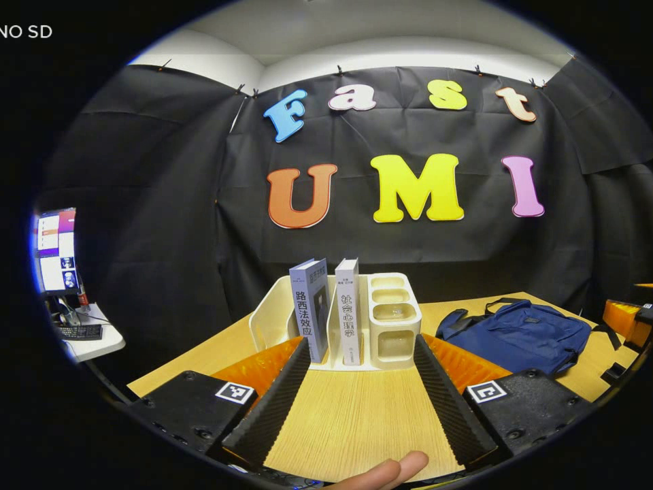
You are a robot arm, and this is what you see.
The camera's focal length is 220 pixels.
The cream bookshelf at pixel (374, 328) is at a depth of 13.5 in.
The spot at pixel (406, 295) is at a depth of 16.8 in.
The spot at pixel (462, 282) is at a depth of 26.4 in.
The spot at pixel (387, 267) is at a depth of 29.2 in.
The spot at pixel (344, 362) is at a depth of 14.8 in.
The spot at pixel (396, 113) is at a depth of 28.8 in.
